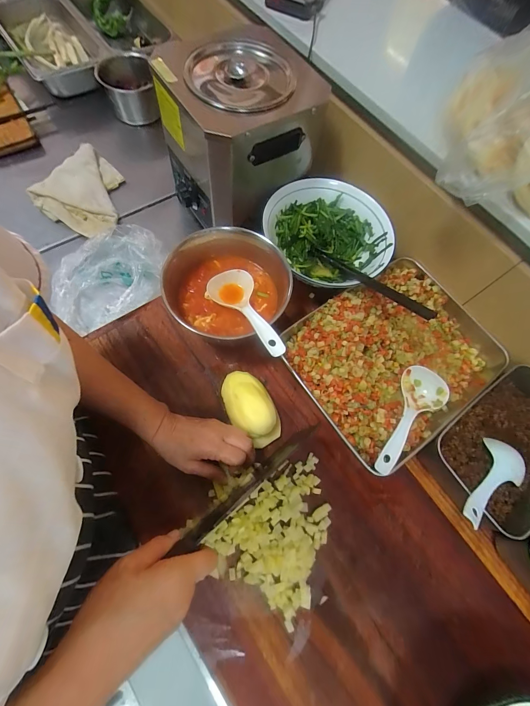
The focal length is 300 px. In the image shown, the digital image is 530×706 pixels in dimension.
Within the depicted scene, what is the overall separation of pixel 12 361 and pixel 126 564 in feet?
0.612

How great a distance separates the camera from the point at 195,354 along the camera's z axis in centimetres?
46.0

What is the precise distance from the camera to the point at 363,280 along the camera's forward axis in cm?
43.3

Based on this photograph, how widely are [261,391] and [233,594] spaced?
25.2 cm

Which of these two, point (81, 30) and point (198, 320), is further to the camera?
point (81, 30)

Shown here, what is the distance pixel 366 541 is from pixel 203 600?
21.7 cm

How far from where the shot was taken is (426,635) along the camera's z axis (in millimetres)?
368

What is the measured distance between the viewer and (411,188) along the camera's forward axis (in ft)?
1.422

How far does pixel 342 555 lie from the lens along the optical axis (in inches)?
15.51

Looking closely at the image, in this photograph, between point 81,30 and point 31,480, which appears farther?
point 81,30

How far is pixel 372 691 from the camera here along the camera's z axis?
34.7cm

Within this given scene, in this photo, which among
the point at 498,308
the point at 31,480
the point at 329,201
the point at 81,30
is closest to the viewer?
the point at 31,480

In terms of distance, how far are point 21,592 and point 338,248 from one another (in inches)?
20.38

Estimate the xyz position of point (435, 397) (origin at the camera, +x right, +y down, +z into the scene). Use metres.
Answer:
(0.252, 0.066, 0.449)

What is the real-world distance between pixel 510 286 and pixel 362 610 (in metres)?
0.458

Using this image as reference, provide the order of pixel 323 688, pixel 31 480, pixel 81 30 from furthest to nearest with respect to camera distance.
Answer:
pixel 81 30, pixel 323 688, pixel 31 480

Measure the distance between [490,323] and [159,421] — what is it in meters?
0.493

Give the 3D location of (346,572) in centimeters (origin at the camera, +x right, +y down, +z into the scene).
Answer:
(10.3, 27.9, 38.8)

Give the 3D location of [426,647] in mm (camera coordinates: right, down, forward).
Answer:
(193, 351, 364)

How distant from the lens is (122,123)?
61.7 cm

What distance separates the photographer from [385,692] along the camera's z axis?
34.7 centimetres

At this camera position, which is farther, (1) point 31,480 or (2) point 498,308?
(2) point 498,308

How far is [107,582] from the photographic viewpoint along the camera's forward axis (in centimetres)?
23.5
